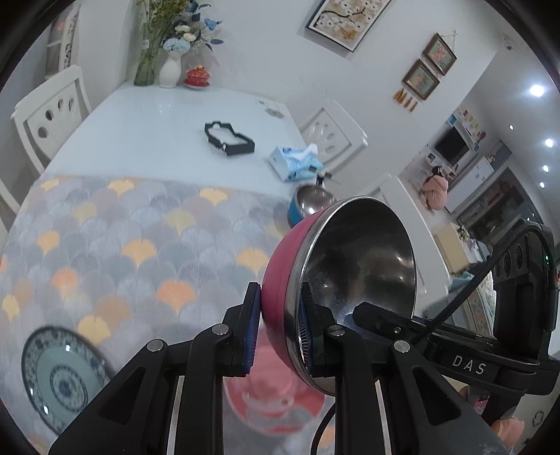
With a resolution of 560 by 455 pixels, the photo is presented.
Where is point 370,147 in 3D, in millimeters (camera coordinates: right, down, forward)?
(605, -562, 1227)

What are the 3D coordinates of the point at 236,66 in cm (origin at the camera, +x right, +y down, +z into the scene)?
(-18.0, -73.2, 71.9)

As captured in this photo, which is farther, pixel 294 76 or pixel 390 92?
pixel 390 92

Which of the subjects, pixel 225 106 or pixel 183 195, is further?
pixel 225 106

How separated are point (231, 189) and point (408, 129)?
133.0 centimetres

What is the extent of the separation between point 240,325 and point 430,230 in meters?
3.500

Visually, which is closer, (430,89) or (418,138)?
(430,89)

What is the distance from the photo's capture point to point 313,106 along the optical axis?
95.9cm

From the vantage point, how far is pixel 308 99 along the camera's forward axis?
0.922 meters

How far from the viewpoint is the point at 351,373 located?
5.3 cm

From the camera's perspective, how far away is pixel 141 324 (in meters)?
0.230

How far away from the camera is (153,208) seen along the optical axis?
0.335 metres

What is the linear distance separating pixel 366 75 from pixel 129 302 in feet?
4.139

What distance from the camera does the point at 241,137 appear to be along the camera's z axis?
58.0 cm

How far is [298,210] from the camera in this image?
394 mm

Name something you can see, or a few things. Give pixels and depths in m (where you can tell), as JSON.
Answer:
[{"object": "tissue box", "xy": [296, 162], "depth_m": 0.529}, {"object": "white table", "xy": [157, 129], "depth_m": 0.472}, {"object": "patterned mat", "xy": [139, 245], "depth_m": 0.291}, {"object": "blue-patterned plate", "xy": [59, 377]}]

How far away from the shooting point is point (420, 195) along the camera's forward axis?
3299 millimetres

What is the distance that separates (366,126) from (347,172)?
1.229 feet
